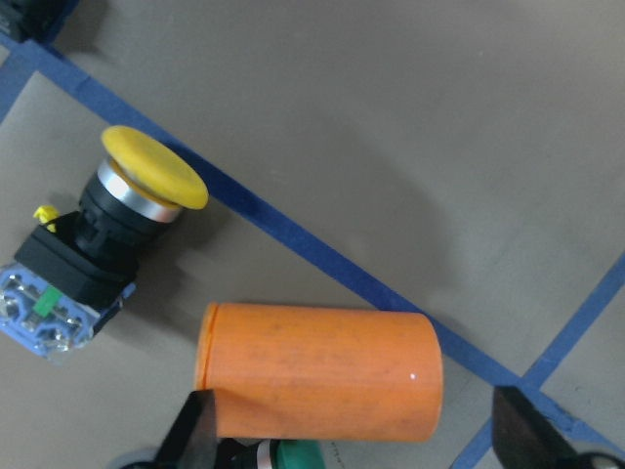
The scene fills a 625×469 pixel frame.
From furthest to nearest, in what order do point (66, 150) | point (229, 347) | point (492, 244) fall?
point (492, 244), point (66, 150), point (229, 347)

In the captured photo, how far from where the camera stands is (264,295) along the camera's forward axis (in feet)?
0.604

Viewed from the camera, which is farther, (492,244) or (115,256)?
(492,244)

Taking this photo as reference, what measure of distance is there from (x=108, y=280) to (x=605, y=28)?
0.209 m

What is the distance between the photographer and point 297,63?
17.0 centimetres

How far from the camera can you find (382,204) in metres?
0.182

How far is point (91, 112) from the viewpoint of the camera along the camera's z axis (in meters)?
0.166

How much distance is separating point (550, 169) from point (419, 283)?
2.78 inches

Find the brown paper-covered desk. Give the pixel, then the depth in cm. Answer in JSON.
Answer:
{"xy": [391, 117], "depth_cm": 17.6}

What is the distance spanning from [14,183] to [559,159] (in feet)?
0.698

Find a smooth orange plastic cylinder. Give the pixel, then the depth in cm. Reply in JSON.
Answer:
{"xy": [317, 371], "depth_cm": 14.7}

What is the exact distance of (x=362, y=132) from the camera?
0.578ft

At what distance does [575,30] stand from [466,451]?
0.183 metres

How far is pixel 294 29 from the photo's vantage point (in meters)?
0.168

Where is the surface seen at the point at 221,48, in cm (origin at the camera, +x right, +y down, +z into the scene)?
(-3.5, -6.9, 16.7)

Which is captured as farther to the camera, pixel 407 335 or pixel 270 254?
pixel 270 254

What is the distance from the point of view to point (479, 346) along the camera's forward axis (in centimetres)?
19.6

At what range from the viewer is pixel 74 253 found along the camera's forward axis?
0.146 m

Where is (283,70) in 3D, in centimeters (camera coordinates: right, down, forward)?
(-1.2, -6.2, 17.0)
